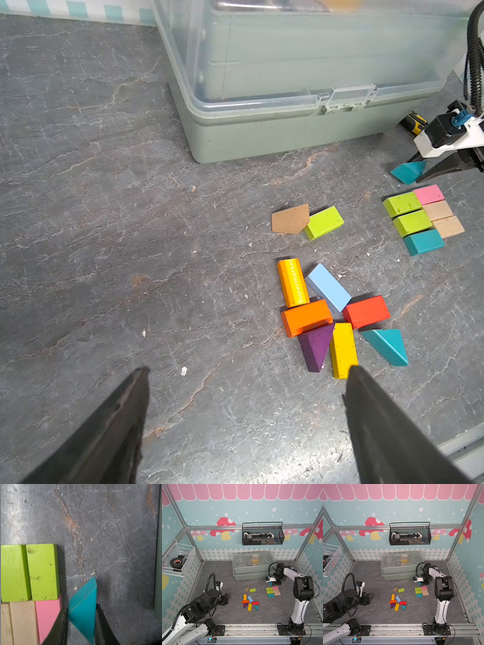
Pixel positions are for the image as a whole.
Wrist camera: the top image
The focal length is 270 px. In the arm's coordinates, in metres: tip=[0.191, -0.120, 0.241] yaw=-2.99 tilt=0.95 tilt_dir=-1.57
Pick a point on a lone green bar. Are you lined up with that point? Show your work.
Lone green bar: pixel (325, 221)
Going straight down, the gripper lands at: (203, 381)
Gap right in the image ≈ 0.166 m
Gap up in the image ≈ 0.196 m
Image right, in the arm's axes = (cos(yaw), sin(yaw)) = (cos(-2.99), sin(-2.99)) = (-0.989, -0.151)
Image up, in the arm's axes = (-sin(yaw), cos(yaw)) = (0.151, -0.989)
Move = gap right · image right + gap up · image up = 0.166 · (-0.989, -0.151) + 0.196 · (0.151, -0.989) = (-0.135, -0.219) m
Target = tip + move = (0.191, -0.120) + (-0.135, -0.219) = (0.056, -0.339) m
Distance to move = √((-0.135)² + (-0.219)²) = 0.257 m
Lined up (within 0.02 m)? 0.257 ≥ 0.02, so no
